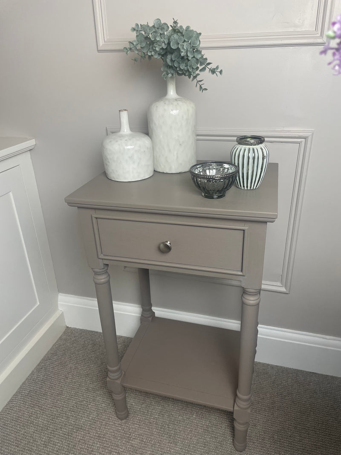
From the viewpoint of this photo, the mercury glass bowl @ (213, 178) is 116.8 centimetres away.
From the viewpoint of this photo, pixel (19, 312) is 168.1 centimetres away.
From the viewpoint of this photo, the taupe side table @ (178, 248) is 123.7 centimetres away.
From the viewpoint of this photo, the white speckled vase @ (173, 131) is 133.1 centimetres away.
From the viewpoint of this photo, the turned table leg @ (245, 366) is 132.5 centimetres away.
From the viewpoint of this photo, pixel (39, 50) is 151.9 centimetres away.
